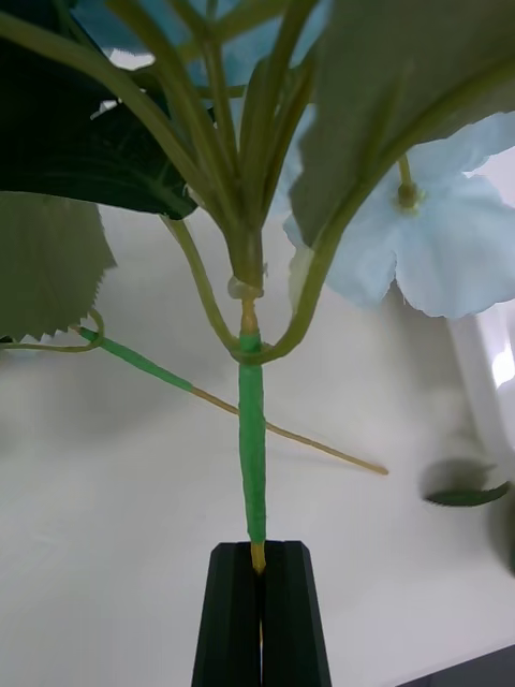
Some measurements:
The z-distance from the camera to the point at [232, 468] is 9.2 inches.
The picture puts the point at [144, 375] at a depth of 8.6 inches.
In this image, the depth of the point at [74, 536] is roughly 9.5 inches.
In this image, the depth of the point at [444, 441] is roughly 9.2 inches.
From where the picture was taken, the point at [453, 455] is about 9.3 inches away.
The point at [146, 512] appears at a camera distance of 9.4 inches.
